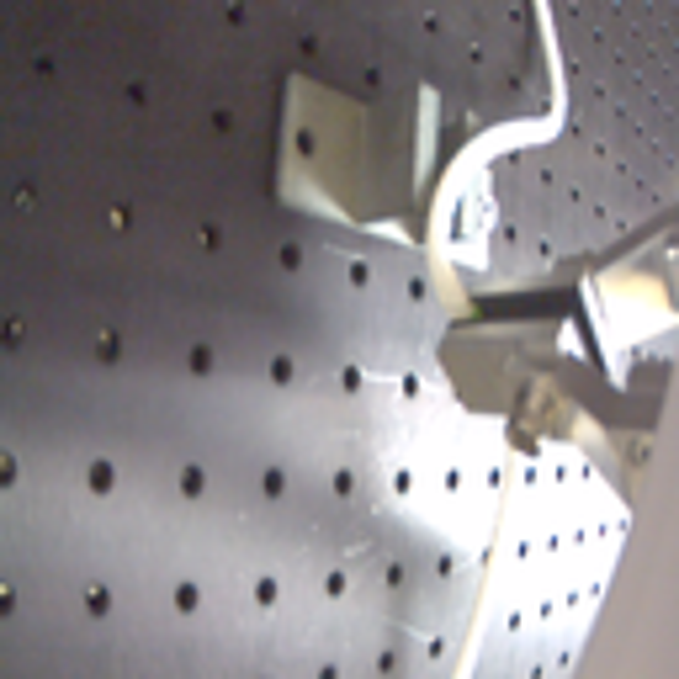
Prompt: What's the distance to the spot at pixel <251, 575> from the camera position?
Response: approximately 0.152 meters

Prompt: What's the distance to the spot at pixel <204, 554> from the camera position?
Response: approximately 0.143 meters

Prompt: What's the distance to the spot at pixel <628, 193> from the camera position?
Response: approximately 0.278 meters

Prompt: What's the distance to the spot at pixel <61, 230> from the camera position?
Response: approximately 0.120 meters

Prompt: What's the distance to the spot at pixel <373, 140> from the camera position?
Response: approximately 0.162 meters

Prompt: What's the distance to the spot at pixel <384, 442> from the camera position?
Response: approximately 0.179 meters

